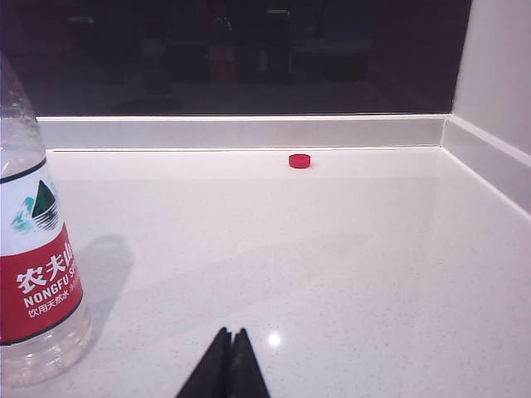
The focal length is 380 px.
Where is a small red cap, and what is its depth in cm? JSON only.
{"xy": [299, 161], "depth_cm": 56.7}
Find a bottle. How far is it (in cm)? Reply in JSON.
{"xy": [45, 318], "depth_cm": 20.7}
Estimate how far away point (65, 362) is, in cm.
23.5
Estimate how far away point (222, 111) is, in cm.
64.9
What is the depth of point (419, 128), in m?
0.643
